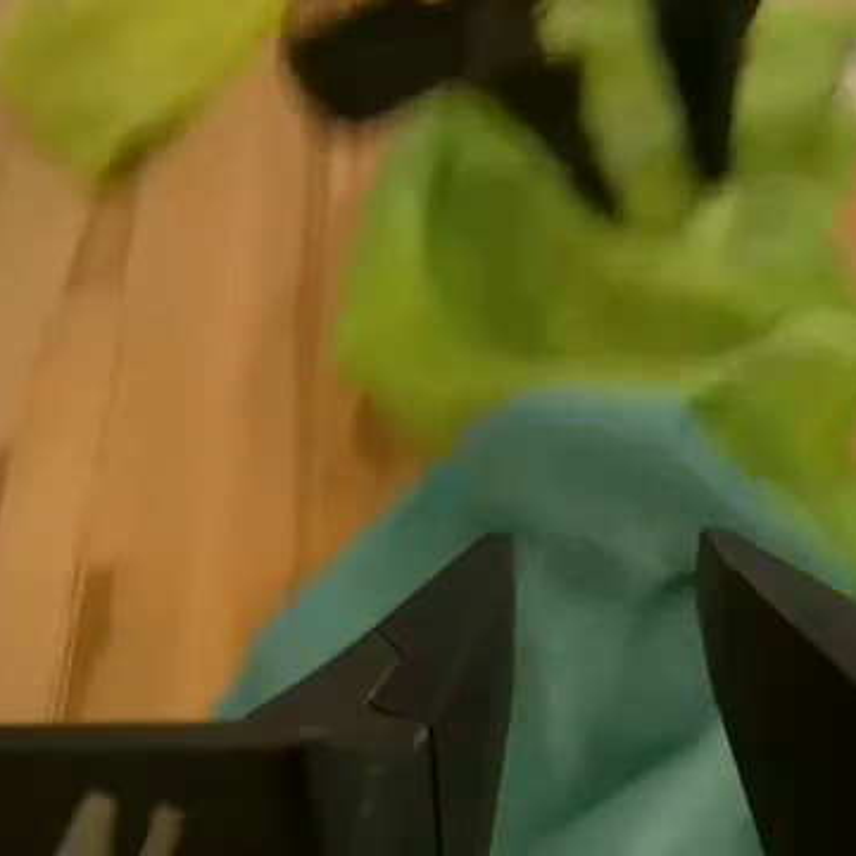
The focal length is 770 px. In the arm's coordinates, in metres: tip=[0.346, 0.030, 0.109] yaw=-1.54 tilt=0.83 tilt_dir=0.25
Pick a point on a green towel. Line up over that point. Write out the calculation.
Green towel: at (695, 300)
Spot straight below the gripper: (680, 676)
Gap right in the image ≈ 0.014 m
Gap up in the image ≈ 0.113 m
Image right, in the arm's axes = (cos(yaw), sin(yaw)) = (cos(-1.54), sin(-1.54)) = (0.031, -1.000)
Image up, in the arm's axes = (-sin(yaw), cos(yaw)) = (1.000, 0.031)
Move = gap right × image right + gap up × image up = 0.014 × (0.031, -1.000) + 0.113 × (1.000, 0.031) = (0.113, -0.010) m
Target = tip + move = (0.346, 0.030) + (0.113, -0.010) = (0.459, 0.020) m
Length of the move = √(0.113² + (-0.010)²) = 0.113 m
Lined up to begin with (within 0.02 m)? 0.113 ≥ 0.02, so no
